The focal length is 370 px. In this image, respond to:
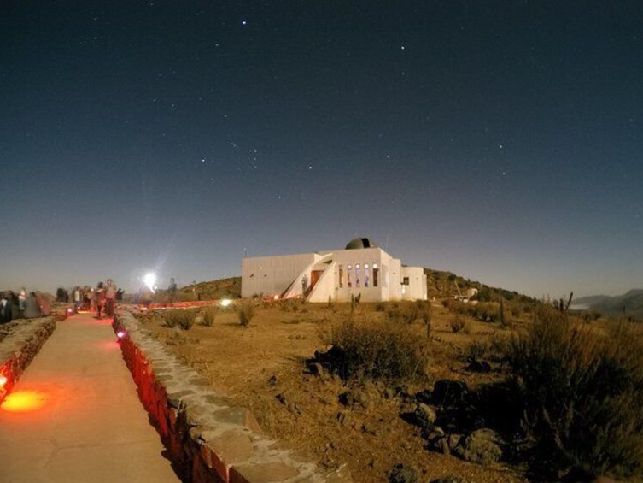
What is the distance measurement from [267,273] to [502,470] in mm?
29640

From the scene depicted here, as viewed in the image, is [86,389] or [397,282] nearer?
[86,389]

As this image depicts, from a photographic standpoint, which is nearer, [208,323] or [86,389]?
[86,389]

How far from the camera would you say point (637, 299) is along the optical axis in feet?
87.6

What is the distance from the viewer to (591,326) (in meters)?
4.30

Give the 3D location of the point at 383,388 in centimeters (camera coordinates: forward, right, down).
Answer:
(469, 80, 188)

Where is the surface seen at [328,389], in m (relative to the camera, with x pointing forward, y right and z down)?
(4.82, 0.10, 1.93)

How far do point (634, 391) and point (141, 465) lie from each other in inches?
181

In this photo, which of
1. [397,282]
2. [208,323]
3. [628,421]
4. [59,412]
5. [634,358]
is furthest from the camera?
[397,282]

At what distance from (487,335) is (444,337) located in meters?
1.09

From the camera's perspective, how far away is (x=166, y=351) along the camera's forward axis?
5.80 metres

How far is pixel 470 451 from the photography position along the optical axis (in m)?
3.20

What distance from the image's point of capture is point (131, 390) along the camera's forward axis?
5.51 metres

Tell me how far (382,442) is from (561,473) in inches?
57.8

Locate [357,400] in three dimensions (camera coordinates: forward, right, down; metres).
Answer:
(4.37, 0.43, 1.89)

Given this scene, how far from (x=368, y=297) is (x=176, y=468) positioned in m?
23.2

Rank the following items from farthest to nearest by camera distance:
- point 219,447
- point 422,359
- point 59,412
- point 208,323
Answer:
point 208,323 > point 422,359 > point 59,412 > point 219,447

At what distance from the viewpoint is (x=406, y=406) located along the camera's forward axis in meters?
4.27

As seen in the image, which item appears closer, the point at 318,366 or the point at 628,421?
the point at 628,421

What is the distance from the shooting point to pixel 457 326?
34.9 feet

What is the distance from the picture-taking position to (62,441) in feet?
12.3

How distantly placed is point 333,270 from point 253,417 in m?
23.7

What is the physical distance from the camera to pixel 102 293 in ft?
54.7
